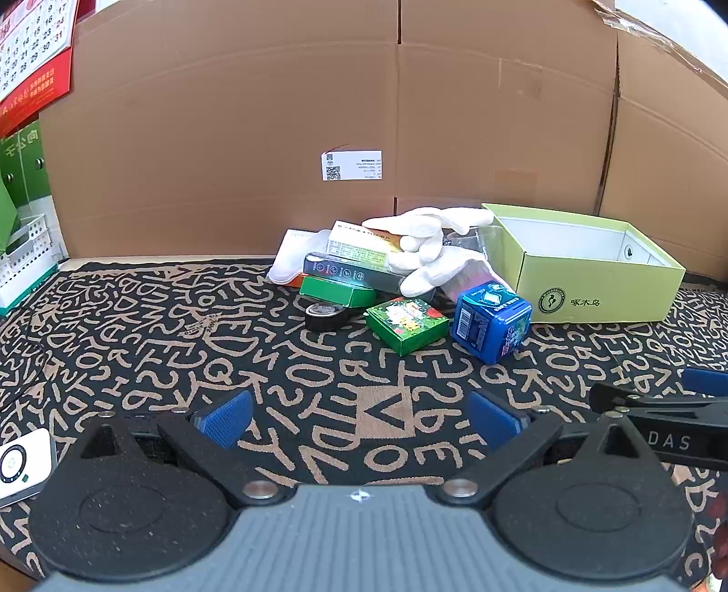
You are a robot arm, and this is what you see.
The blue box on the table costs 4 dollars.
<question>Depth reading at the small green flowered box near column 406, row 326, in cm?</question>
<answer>about 31.8 centimeters</answer>
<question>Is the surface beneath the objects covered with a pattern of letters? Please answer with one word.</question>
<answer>Yes</answer>
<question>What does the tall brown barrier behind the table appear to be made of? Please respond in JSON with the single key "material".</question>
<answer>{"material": "cardboard"}</answer>
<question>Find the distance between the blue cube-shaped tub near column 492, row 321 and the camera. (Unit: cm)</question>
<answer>about 28.0 centimeters</answer>
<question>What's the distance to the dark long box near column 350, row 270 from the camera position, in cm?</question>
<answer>about 36.9 centimeters</answer>
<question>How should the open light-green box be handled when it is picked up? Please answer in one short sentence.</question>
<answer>It should be gripped gently so that its thin sides are not crushed.</answer>
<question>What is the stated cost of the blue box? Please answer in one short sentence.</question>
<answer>The blue box costs 4 dollars.</answer>
